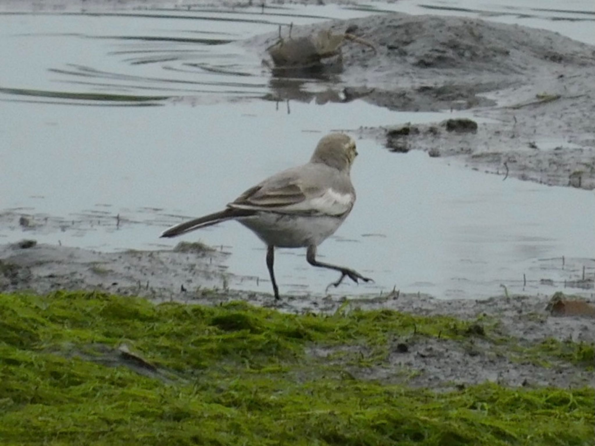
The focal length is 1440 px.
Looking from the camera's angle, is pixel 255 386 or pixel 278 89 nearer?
pixel 255 386

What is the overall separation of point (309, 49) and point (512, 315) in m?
9.02

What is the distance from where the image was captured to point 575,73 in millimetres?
15859

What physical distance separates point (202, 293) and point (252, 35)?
1109 cm

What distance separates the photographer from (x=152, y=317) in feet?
21.8

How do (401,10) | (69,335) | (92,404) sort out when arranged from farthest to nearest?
(401,10) → (69,335) → (92,404)

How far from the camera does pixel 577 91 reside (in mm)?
14883

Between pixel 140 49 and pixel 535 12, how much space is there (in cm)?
722

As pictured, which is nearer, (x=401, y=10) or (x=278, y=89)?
(x=278, y=89)

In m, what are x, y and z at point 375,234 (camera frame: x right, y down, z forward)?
(0.53, 0.08, 9.90)

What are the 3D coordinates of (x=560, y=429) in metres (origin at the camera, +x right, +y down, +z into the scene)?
(0.95, 0.75, 5.18)

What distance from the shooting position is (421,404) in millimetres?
5477

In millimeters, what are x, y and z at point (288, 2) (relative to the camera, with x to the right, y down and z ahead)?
(-147, -3486, 22703)

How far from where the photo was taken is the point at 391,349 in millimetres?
6504

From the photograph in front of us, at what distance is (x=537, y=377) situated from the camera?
630 cm

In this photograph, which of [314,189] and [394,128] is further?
[394,128]

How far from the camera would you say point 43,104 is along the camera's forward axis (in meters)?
13.9

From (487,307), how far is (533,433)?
2.77 metres

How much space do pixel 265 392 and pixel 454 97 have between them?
1016 centimetres

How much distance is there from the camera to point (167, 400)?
5.11 meters

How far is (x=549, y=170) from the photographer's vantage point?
1180 cm

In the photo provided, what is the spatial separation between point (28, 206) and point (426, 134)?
4.28 metres

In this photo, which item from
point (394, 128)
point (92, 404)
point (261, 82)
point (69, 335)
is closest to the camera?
point (92, 404)
